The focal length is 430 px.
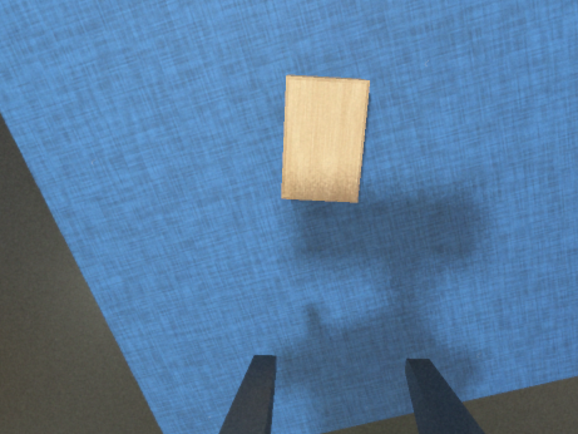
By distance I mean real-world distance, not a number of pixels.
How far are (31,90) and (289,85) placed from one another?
0.457 feet

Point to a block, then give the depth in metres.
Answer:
[324, 137], 0.197 metres

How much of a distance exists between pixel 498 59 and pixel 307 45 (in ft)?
0.321

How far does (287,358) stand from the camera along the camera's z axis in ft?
0.918

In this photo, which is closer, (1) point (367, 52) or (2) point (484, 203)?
(1) point (367, 52)

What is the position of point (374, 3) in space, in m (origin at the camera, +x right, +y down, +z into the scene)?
(0.042, -0.105, 0.209)

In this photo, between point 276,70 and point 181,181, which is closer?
point 276,70

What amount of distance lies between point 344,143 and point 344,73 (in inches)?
1.82

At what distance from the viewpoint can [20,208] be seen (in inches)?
35.87

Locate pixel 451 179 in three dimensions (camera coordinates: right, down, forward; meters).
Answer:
(0.091, -0.021, 0.238)

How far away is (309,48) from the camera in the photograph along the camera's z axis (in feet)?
0.712

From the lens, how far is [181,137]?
0.766ft

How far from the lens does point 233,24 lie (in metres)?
0.214

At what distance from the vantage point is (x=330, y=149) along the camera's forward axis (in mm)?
199

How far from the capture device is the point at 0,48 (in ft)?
0.723

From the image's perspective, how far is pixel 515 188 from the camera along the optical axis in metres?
0.239

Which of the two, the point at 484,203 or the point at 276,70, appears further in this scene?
the point at 484,203

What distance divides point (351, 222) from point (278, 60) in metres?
0.097
